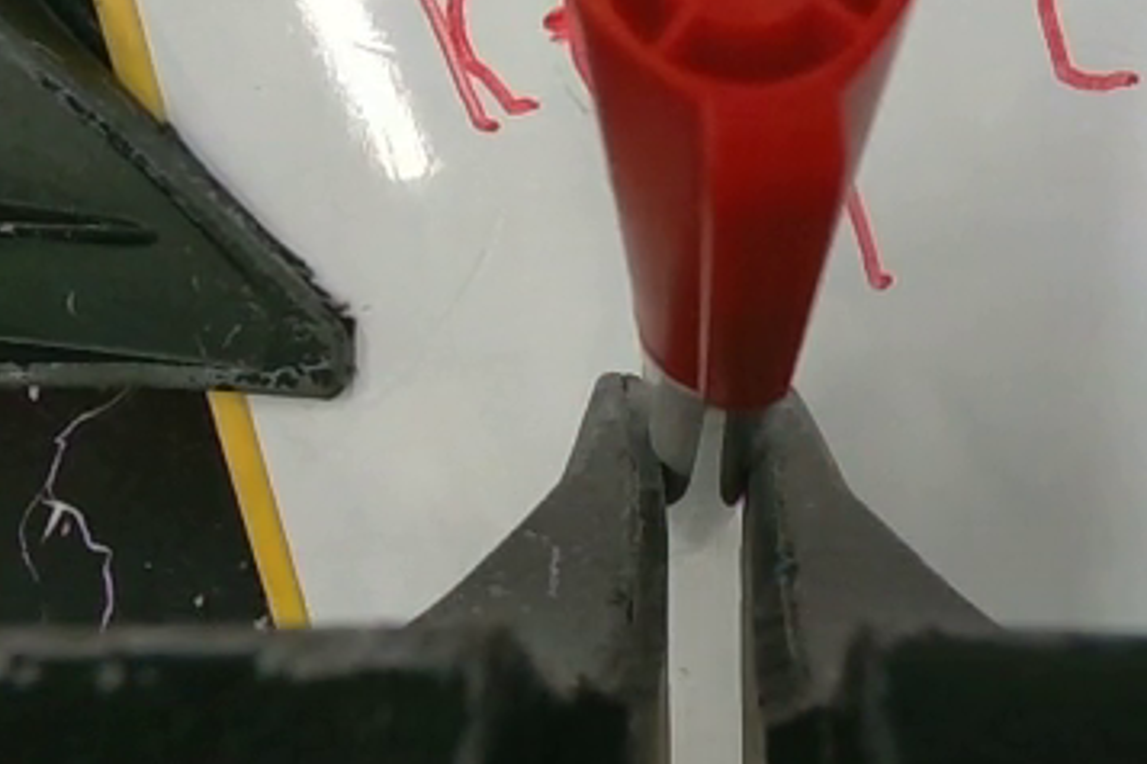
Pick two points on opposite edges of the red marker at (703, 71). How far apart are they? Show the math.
Real span ≈ 1.4 cm
Endpoints: (574, 30), (867, 124)
Span in pixels = √((867 − 574)² + (124 − 30)²) = 308 px
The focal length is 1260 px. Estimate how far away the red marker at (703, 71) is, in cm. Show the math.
Distance from the camera = focal length × real span ÷ span in pixels = 1260 × 1.4 ÷ 308 = 5.7 cm
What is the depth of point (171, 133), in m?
0.188
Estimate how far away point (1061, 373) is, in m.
0.192
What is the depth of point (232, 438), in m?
0.202
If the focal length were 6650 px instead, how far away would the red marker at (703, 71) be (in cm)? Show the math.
Distance from the camera = focal length × real span ÷ span in pixels = 6650 × 1.4 ÷ 308 = 30.2 cm
